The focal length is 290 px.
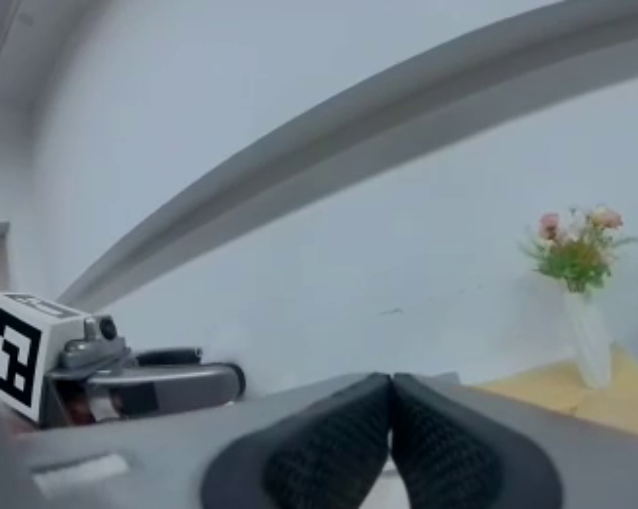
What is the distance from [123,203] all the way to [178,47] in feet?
1.888

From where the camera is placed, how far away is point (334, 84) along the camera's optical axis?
0.580 metres

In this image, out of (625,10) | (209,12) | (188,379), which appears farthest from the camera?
(209,12)

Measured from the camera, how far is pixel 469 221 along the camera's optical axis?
628 millimetres

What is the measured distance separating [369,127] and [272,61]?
0.983 feet

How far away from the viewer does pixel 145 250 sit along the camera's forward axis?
127.6cm

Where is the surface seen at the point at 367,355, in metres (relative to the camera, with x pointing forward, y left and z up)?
(0.806, -0.129, -0.287)

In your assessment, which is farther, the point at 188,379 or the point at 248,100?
the point at 248,100

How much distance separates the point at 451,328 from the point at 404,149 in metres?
0.471

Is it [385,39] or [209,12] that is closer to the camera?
[385,39]

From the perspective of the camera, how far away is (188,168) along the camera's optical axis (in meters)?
0.831

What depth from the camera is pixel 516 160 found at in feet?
1.815

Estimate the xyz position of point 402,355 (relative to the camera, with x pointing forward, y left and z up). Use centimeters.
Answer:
(75.6, -21.6, -27.7)

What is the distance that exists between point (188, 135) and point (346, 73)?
0.509 metres

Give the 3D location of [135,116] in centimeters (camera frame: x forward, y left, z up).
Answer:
(96.6, 68.6, 47.6)

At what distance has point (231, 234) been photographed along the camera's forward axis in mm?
997

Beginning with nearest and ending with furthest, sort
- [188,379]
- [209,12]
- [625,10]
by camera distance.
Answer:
1. [188,379]
2. [625,10]
3. [209,12]

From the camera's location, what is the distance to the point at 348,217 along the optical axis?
2.557 ft

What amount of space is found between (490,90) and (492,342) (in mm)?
626

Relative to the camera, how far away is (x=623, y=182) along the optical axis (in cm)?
43.1

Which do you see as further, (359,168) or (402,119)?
(359,168)

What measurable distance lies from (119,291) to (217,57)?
1253 millimetres

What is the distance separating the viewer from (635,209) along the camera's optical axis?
0.424 m
